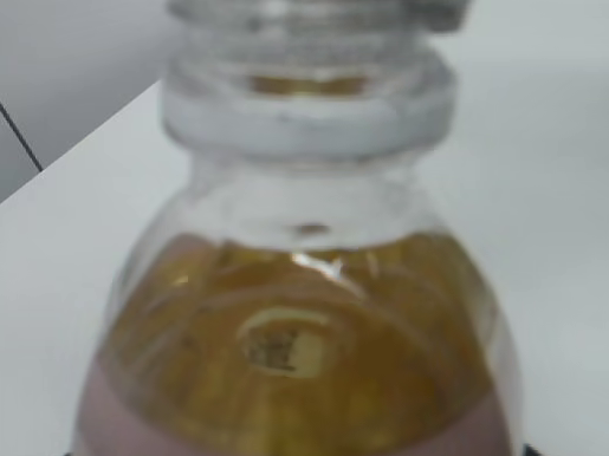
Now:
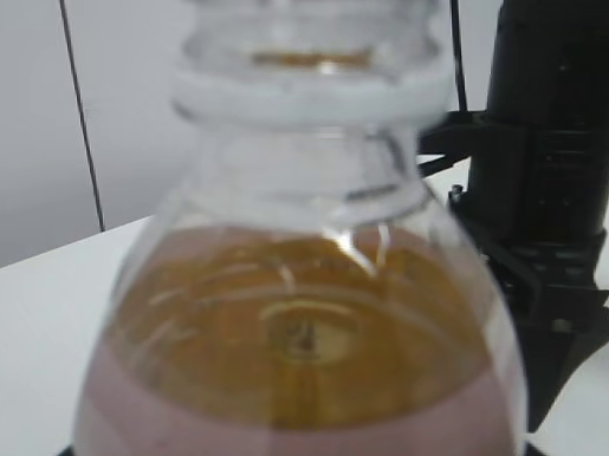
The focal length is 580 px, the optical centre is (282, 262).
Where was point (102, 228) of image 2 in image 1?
[38, 166]
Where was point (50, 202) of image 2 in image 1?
out of view
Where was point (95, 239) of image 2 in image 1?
[34, 186]
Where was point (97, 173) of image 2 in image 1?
[11, 114]
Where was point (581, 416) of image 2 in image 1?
[510, 228]
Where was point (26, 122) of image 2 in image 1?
out of view
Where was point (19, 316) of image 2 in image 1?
out of view
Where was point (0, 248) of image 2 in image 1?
out of view
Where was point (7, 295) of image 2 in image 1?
out of view
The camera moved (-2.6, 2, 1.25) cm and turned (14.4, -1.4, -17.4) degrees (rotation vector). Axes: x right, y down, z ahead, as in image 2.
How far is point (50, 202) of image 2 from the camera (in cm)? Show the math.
Match in image 1: out of view, so can't triangulate
Depth by eye ≈ 51.2 cm
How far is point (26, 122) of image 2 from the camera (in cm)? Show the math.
Match in image 1: out of view, so can't triangulate
Depth by eye ≈ 47.5 cm
